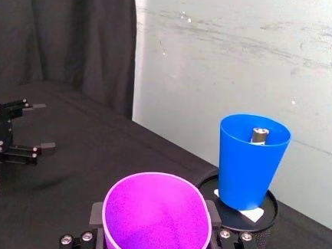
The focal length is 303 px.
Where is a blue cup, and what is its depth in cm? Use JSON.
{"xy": [253, 169], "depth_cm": 26.8}
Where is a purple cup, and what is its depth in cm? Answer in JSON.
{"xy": [154, 225], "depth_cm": 16.8}
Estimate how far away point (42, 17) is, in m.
0.828
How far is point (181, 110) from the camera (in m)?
0.963
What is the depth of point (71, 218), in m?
0.416
